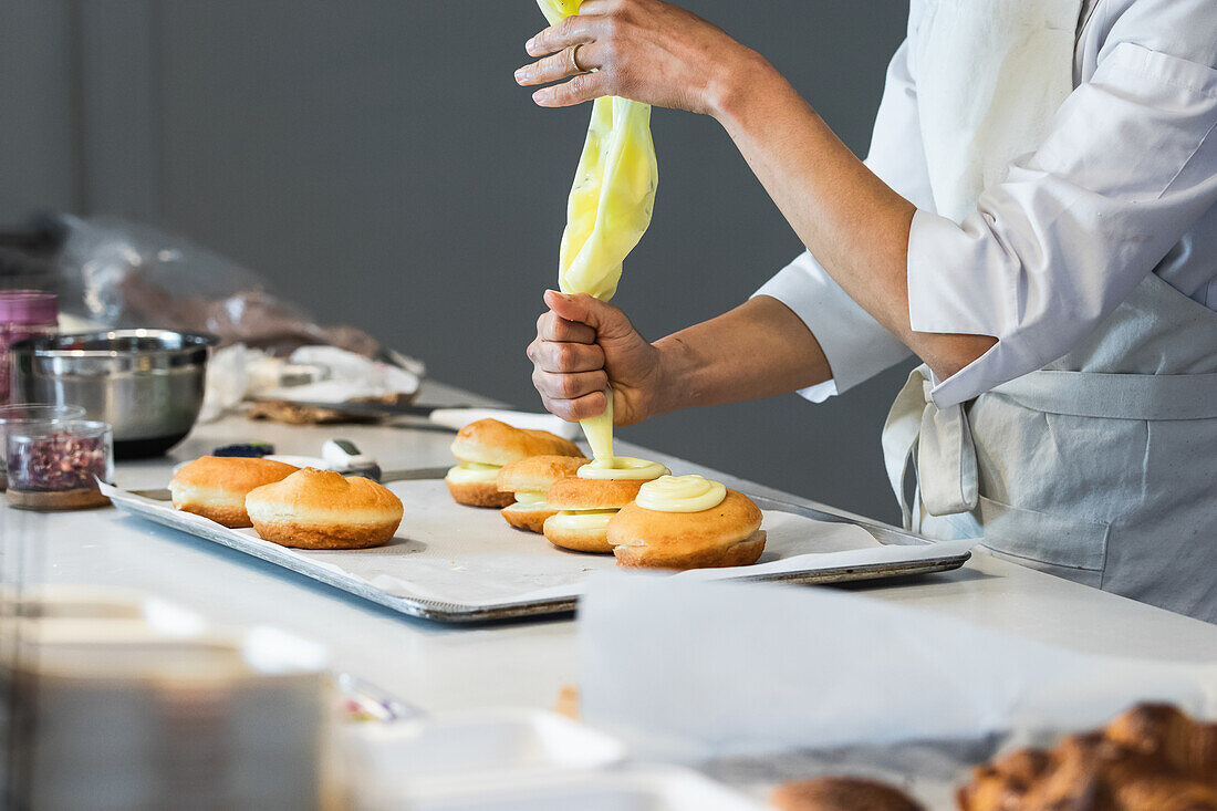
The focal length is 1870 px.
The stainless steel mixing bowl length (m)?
Roughly 0.152 metres.
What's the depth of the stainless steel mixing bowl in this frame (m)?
Roughly 1.460 metres.
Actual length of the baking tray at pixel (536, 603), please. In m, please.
Roughly 0.510 metres.
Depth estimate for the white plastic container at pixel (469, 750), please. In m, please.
Roughly 0.833 metres.
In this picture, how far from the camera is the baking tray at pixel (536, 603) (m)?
Roughly 1.067 metres.
